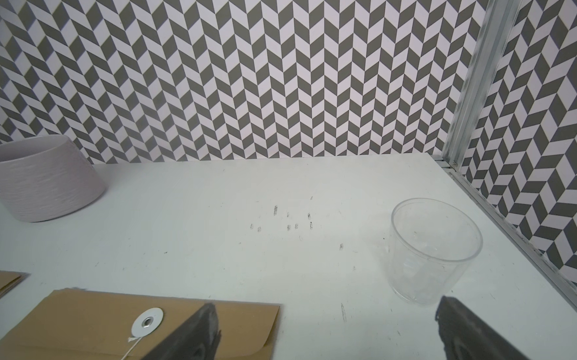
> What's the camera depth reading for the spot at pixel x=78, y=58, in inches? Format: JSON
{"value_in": 17.2}
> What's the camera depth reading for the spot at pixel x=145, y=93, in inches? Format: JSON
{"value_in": 17.9}
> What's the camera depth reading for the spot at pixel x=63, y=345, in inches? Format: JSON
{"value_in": 8.4}
